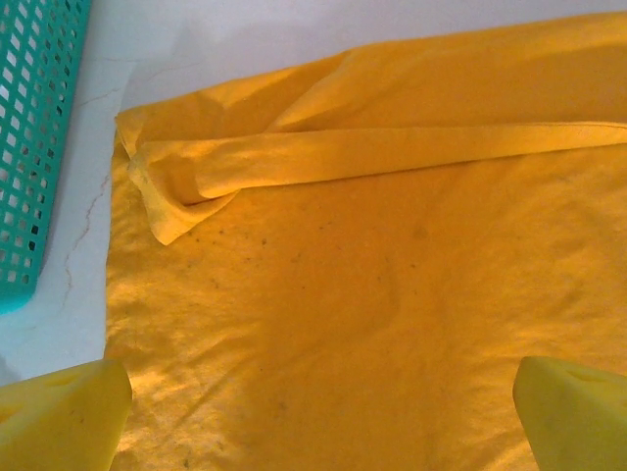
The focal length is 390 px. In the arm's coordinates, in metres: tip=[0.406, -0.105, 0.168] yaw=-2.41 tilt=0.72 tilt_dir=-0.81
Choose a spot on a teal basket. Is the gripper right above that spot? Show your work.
Teal basket: at (29, 147)
Spot straight below the gripper: (326, 356)
Gap right in the image ≈ -0.179 m
Gap up in the image ≈ 0.124 m
Image right, in the arm's axes = (cos(yaw), sin(yaw)) = (cos(-2.41), sin(-2.41)) = (-0.744, -0.668)
Image up, in the arm's axes = (-sin(yaw), cos(yaw)) = (0.668, -0.744)
Move = gap right × image right + gap up × image up = -0.179 × (-0.744, -0.668) + 0.124 × (0.668, -0.744) = (0.216, 0.027) m
Target = tip + move = (0.406, -0.105) + (0.216, 0.027) = (0.622, -0.078) m
Length of the move = √(0.216² + 0.027²) = 0.218 m
Lined up (within 0.02 m)? 0.218 ≥ 0.02, so no
